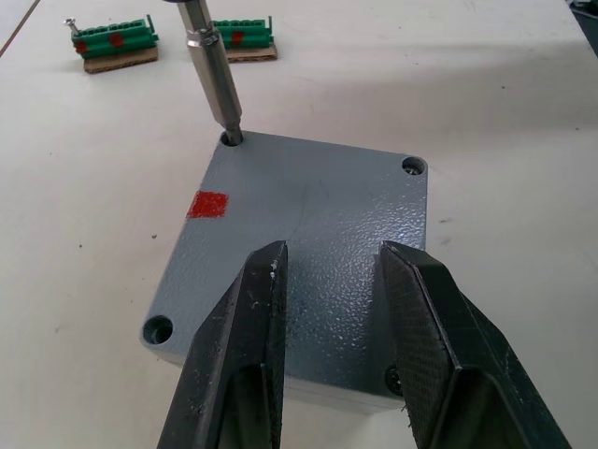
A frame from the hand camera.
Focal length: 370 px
Pixel (59, 266) and pixel (278, 24): which of them is farther from the lens? pixel (278, 24)
Is pixel (559, 38) farther from the camera than pixel (163, 311), or is it the other way around? pixel (559, 38)
Say which is more distant from the camera: pixel (407, 377) or pixel (106, 81). pixel (106, 81)
Please tell me the depth of pixel (396, 114) as seen from the camera. ~20.8 cm
Q: distance between pixel (106, 81) and pixel (59, 266)? ~12.3 cm
